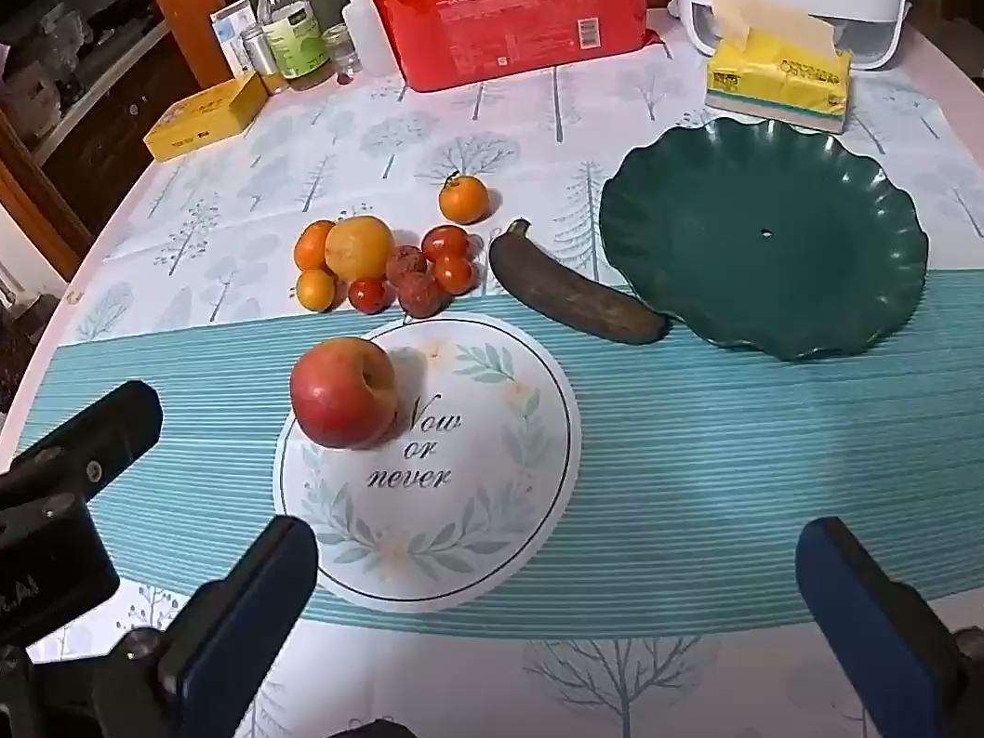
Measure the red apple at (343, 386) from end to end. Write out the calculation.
Physical span ≈ 6.4 cm
Opposite edges: (343, 338), (343, 447)
Apparent span = 447 − 338 = 109 px
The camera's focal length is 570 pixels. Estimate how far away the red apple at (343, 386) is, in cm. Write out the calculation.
Depth = focal length × physical span / apparent span = 570 × 6.4 / 109 = 33.5 cm
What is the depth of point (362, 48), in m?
0.618
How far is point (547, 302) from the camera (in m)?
0.360
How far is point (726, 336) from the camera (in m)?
0.319
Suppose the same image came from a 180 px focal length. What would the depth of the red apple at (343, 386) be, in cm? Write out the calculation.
Depth = focal length × physical span / apparent span = 180 × 6.4 / 109 = 10.6 cm
